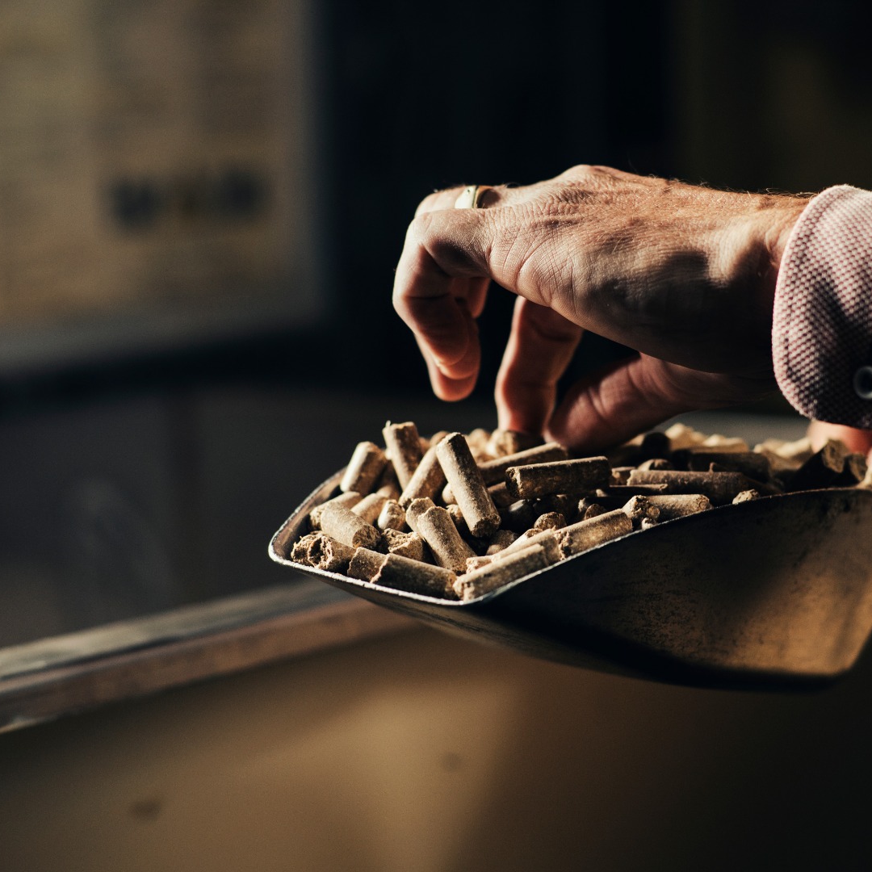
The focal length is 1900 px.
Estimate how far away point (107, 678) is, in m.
0.751
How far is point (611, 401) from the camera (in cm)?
78.5
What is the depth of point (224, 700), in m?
0.781
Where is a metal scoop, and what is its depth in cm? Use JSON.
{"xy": [687, 593], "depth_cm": 63.9}
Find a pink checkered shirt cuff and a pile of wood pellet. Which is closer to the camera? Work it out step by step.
Pink checkered shirt cuff: pixel (839, 307), depth ≈ 63.2 cm
Pile of wood pellet: pixel (535, 500), depth ≈ 72.0 cm
Compare the depths: 63.2 < 72.0
Answer: pink checkered shirt cuff
